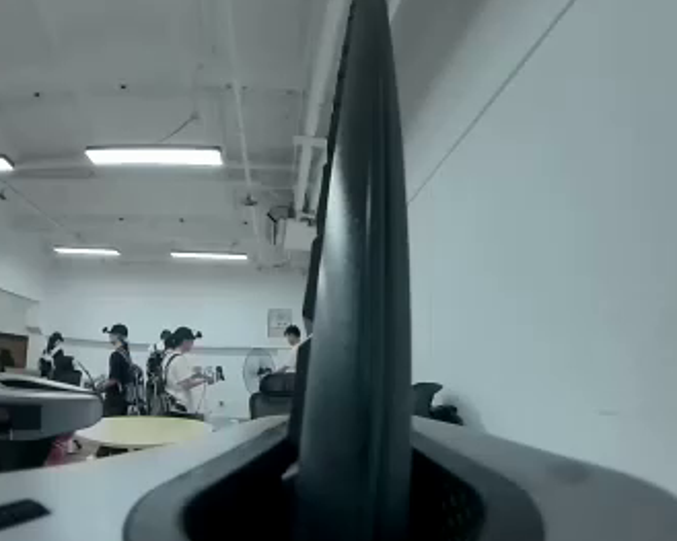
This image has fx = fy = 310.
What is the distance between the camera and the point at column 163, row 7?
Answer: 1.85 metres
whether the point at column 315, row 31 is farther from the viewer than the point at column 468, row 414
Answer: Yes
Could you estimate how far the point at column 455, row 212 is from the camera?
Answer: 1.32 metres
